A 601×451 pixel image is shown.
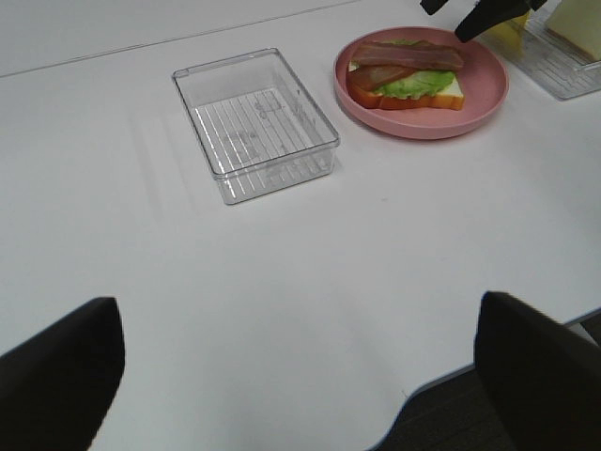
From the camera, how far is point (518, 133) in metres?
0.537

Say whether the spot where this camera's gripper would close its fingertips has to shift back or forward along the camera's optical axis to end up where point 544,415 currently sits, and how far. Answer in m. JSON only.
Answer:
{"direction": "back", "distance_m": 0.028}

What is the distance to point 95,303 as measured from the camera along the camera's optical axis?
0.110 m

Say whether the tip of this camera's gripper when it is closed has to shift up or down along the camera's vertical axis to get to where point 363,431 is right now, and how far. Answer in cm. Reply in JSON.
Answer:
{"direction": "down", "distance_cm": 12.9}

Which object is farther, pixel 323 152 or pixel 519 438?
pixel 323 152

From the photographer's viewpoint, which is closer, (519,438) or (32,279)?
(519,438)

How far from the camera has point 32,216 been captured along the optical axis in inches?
18.36

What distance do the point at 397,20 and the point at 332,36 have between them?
4.27 inches

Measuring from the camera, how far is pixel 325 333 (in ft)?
1.246

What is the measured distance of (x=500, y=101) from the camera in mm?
531

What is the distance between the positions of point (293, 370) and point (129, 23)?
595 mm

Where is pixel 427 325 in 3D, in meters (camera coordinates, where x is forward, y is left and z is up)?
(0.383, -0.106, -0.099)

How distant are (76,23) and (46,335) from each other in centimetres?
74.8

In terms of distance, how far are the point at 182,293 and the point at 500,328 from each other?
337mm

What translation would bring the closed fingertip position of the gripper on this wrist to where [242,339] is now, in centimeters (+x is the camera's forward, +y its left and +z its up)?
(25.7, 4.5, -7.8)

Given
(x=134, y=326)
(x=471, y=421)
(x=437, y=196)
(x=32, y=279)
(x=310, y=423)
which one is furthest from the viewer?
(x=471, y=421)

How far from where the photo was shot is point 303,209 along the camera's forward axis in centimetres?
46.8

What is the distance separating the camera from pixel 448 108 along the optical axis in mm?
561

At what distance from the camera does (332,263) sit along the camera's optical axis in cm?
42.4

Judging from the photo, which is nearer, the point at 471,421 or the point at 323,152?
the point at 323,152

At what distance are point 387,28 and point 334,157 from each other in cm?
25.4

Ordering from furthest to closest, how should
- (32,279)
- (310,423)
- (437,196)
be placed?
(437,196) > (32,279) > (310,423)

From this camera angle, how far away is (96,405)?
0.347 feet

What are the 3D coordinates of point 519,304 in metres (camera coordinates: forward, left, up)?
(0.109, -0.052, -0.023)

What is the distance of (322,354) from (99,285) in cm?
20.6

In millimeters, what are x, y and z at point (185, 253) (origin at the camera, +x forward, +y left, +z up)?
(434, 106, -45)

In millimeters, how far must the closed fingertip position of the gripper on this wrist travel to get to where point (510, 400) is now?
52
